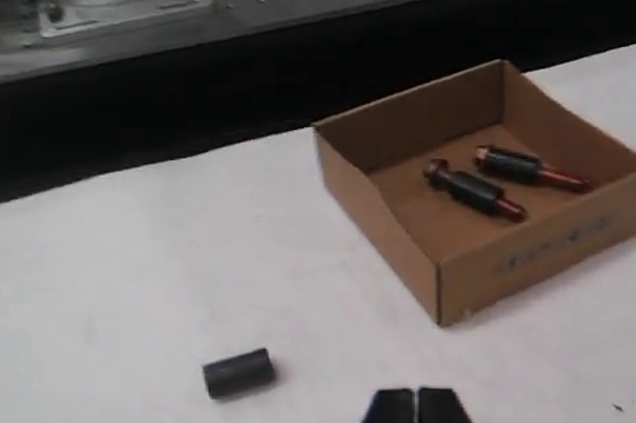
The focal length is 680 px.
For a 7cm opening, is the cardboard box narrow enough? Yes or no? No.
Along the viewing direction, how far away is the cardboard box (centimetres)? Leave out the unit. 35.1
